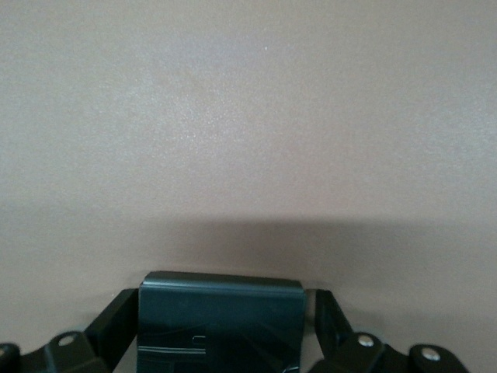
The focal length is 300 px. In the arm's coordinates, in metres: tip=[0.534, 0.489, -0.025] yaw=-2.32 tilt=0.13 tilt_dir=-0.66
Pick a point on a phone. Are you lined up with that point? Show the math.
Phone: pixel (220, 320)
Where the gripper would land: (230, 297)
Error right in the picture ≈ -0.002 m
Error up in the picture ≈ 0.001 m
Picture right, in the arm's axes = (cos(yaw), sin(yaw)) = (cos(-2.32), sin(-2.32)) = (-0.681, -0.732)
Picture up, in the arm's axes = (-sin(yaw), cos(yaw)) = (0.732, -0.681)
Move = error right × picture right + error up × picture up = -0.002 × (-0.681, -0.732) + 0.001 × (0.732, -0.681) = (0.002, 0.001) m
Goal = tip + move = (0.534, 0.489) + (0.002, 0.001) = (0.536, 0.490) m
Distance to move = √(0.002² + 0.001²) = 0.002 m
Lined up (within 0.02 m)? 0.002 < 0.02, so yes
